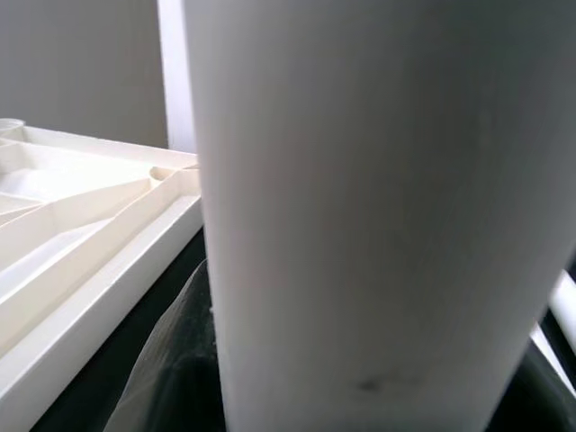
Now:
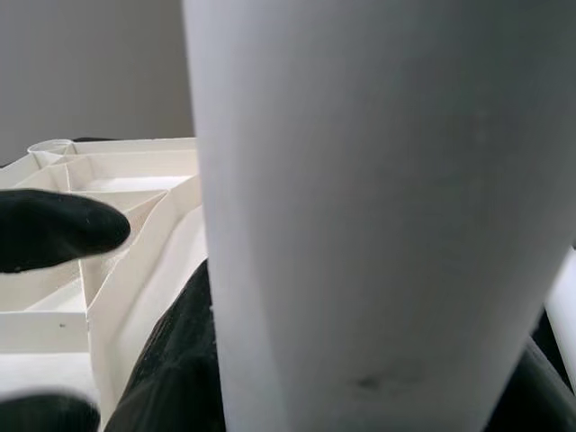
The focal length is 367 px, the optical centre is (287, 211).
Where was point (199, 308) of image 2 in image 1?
on the gripper
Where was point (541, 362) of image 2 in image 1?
on the gripper
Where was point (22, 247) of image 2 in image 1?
out of view
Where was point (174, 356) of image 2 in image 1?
on the gripper
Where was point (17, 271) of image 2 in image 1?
out of view
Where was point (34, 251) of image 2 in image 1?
out of view
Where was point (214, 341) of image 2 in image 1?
on the gripper
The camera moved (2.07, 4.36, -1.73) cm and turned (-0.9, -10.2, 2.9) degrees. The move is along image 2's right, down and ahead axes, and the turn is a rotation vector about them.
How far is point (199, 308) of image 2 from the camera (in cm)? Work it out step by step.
In image 1: it moves with the camera, so can't triangulate
Depth by eye ≈ 7.1 cm
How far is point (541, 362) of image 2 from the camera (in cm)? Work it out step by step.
In image 1: it moves with the camera, so can't triangulate
Depth by eye ≈ 6.8 cm
